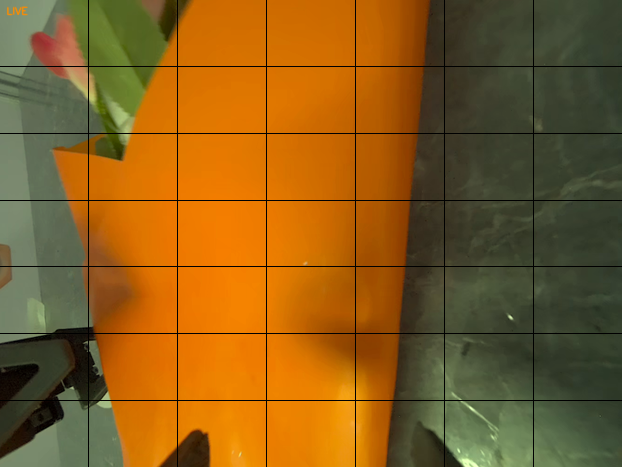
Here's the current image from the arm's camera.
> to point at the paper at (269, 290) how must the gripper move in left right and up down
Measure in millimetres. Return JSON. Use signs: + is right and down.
{"right_mm": -15, "down_mm": -23}
